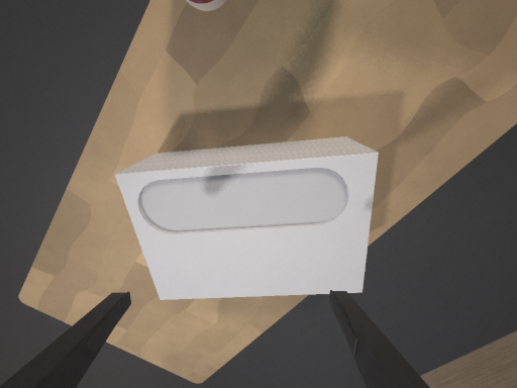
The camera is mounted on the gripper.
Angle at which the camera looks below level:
67°
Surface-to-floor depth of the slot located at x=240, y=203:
0.3 centimeters
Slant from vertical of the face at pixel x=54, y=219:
84°
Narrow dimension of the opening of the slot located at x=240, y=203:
4.6 centimeters
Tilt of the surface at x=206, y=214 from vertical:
90°
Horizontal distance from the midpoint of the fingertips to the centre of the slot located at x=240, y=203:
2.8 centimeters
